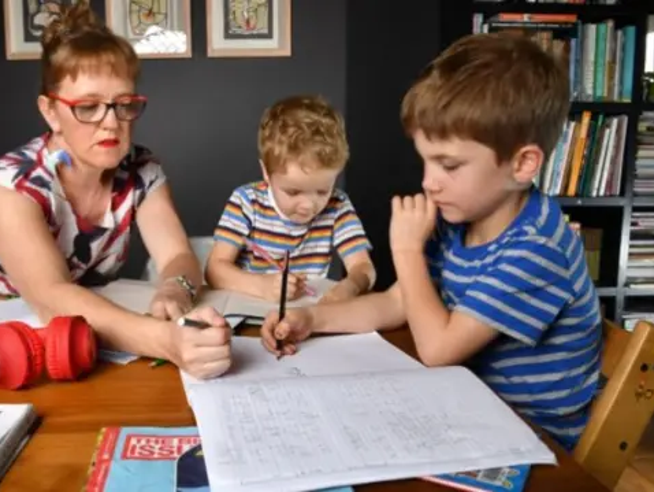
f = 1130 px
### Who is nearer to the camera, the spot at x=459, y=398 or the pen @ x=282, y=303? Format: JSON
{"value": "spot at x=459, y=398"}

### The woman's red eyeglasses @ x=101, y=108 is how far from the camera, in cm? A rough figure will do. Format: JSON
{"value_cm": 170}

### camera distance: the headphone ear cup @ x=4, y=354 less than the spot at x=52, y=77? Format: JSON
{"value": true}

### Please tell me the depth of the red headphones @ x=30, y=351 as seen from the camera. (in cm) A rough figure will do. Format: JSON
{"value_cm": 128}

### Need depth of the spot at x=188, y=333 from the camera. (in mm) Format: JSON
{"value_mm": 1294}

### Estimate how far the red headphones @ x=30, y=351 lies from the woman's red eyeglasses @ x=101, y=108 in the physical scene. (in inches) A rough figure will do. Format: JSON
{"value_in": 21}

